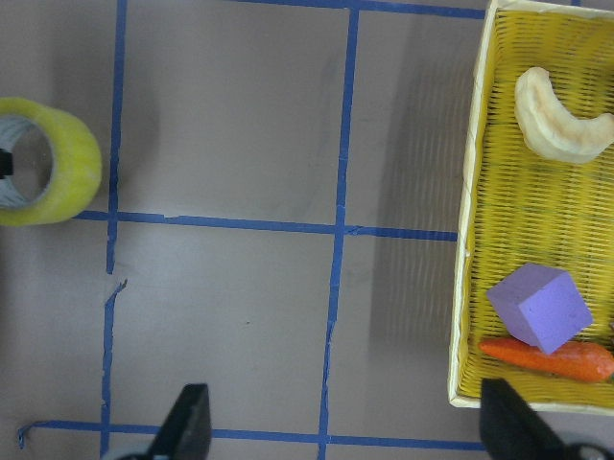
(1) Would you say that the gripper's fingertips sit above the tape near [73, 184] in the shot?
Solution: no
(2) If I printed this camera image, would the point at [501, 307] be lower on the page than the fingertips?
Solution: no
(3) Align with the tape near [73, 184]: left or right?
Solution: left
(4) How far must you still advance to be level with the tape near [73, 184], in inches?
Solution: 9.3
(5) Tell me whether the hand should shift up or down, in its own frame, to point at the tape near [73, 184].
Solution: up
